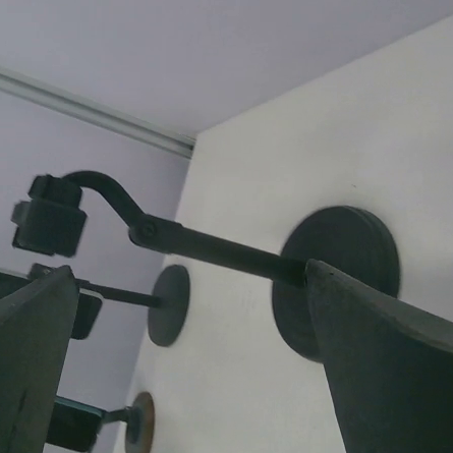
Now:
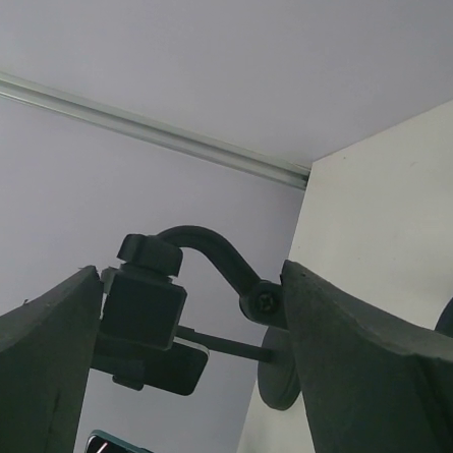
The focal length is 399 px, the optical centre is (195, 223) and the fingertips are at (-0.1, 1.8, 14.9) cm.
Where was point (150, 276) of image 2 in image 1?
[57, 203]
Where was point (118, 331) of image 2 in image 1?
[36, 240]
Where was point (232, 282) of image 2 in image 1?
[122, 215]
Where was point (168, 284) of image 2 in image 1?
[72, 208]
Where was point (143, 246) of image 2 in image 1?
[50, 185]
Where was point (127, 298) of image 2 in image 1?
[41, 217]
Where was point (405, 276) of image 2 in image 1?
[261, 220]
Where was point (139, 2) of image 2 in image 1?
out of view
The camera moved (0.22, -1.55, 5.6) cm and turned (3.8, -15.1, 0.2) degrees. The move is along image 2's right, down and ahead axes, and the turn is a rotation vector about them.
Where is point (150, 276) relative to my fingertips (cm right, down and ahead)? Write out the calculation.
Match in image 1: (57, 203)
Lens distortion: small
With the camera's turn undone = (57, 203) rotated by (-3.8, 15.1, -0.2) degrees = (167, 230)
Shift in y = 230 - 276 = -46 px
Pixels from centre = 230 - 223 = 7 px
Depth = (focal length * move down - pixels from centre * move ahead) / shift = (399 * (-1.55) - 7 * 5.6) / (-46) = (-618.45 - 39.2) / (-46) = -657.65 / (-46) = 14.3 cm
Right of the camera = (x - centre x) * depth / focal length = (150 - 195) * 14.3 / 399 = -1.6 cm
Down from the camera = (y - centre y) * depth / focal length = (276 - 223) * 14.3 / 399 = 1.9 cm
Offset = (right, down, depth) - fingertips = (-1.6, 1.9, 14.3) - (-0.1, 1.8, 14.9) = (-1.5, 0.1, -0.6) cm
Between the fingers? yes
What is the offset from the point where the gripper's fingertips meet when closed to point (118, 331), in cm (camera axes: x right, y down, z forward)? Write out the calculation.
Match in image 1: (36, 240)
Lens distortion: small
With the camera's turn undone = (36, 240) rotated by (-3.8, 15.1, -0.2) degrees = (148, 265)
Shift in y = 265 - 331 = -66 px
Pixels from centre = 265 - 223 = 42 px
Depth = (focal length * move down - pixels from centre * move ahead) / shift = (399 * (-1.55) - 42 * 5.6) / (-66) = (-618.45 - 235.2) / (-66) = -853.65 / (-66) = 12.9 cm
Right of the camera = (x - centre x) * depth / focal length = (118 - 195) * 12.9 / 399 = -2.5 cm
Down from the camera = (y - centre y) * depth / focal length = (331 - 223) * 12.9 / 399 = 3.5 cm
Offset = (right, down, depth) - fingertips = (-2.5, 3.5, 12.9) - (-0.1, 1.8, 14.9) = (-2.4, 1.7, -2.0) cm
Between the fingers? maybe
